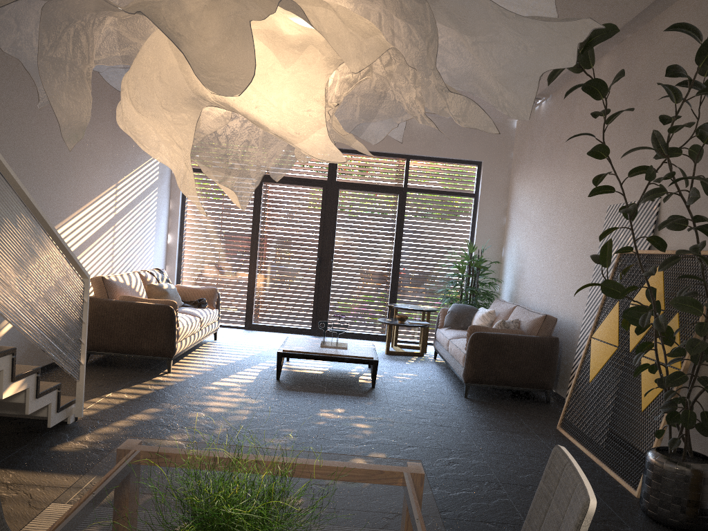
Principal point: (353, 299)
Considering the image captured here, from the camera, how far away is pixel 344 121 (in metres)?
1.38

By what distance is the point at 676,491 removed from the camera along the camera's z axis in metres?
3.41

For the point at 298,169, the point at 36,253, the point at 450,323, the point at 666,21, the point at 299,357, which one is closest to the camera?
the point at 36,253

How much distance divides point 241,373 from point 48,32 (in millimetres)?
5698

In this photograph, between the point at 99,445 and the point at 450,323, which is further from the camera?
the point at 450,323

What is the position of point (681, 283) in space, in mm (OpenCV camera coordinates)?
(2227, -105, 4164)

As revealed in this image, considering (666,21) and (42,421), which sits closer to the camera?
(42,421)

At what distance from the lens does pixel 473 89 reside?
4.10ft

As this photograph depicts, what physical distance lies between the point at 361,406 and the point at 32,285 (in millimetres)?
2954

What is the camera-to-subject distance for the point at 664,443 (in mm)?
4397

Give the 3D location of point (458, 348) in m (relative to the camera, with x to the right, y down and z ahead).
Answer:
(1.14, 0.54, 6.71)

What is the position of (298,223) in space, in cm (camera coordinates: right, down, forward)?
(-87, -118, 954)

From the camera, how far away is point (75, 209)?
6.12 m

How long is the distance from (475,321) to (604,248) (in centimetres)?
367

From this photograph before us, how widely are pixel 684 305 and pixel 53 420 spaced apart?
3.89 meters

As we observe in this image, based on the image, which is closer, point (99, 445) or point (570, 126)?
point (99, 445)

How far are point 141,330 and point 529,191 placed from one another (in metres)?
5.29

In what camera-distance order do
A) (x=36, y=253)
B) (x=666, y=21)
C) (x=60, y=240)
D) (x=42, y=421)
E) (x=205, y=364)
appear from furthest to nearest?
(x=205, y=364) → (x=666, y=21) → (x=42, y=421) → (x=60, y=240) → (x=36, y=253)

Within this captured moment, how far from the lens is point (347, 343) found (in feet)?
22.8

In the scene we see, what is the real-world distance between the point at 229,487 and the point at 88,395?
14.5ft

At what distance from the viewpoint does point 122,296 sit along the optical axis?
6.19m

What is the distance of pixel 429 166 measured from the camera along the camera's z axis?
9.49 m

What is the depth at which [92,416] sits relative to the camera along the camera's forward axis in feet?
14.9
